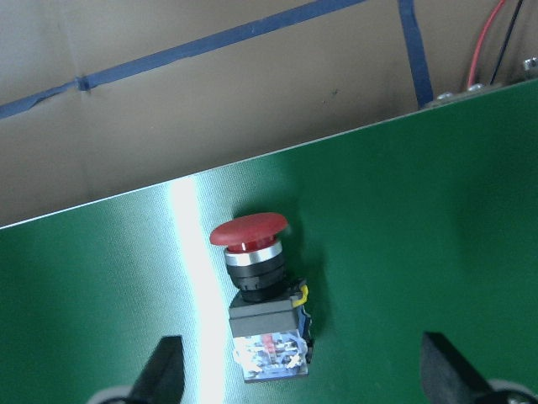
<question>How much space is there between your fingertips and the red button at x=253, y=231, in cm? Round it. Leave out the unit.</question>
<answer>6</answer>
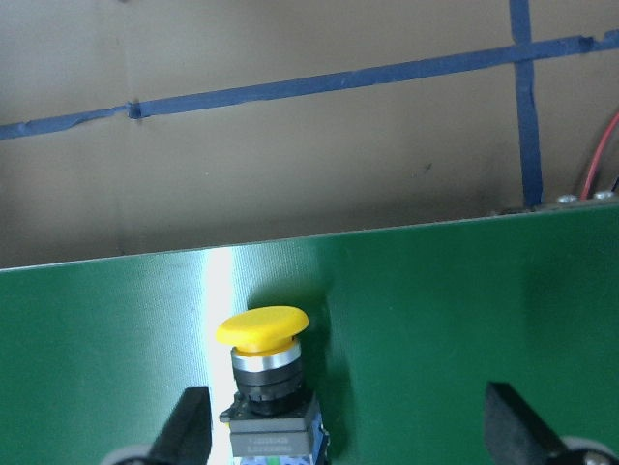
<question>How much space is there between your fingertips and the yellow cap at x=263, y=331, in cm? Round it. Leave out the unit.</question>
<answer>4</answer>
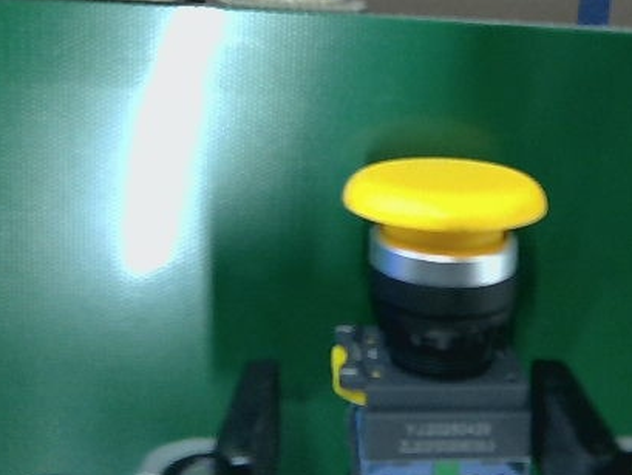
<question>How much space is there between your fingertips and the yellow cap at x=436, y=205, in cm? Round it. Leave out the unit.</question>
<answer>5</answer>
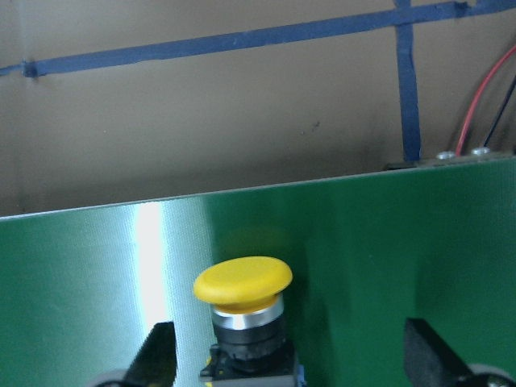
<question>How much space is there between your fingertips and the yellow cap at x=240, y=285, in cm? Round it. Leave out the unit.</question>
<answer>3</answer>
